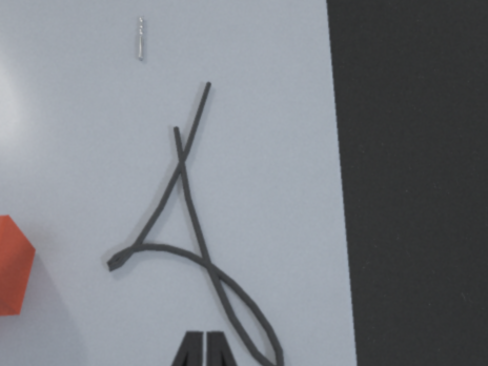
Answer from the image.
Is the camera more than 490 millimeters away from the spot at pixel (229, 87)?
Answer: No.
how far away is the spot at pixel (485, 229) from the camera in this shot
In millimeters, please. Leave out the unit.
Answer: 1201
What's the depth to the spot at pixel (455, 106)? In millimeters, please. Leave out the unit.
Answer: 1527
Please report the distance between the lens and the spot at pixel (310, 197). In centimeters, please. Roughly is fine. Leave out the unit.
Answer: 22
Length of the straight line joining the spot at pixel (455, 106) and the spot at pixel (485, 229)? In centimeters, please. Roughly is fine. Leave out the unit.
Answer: 52
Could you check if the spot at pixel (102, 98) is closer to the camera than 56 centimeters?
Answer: Yes.
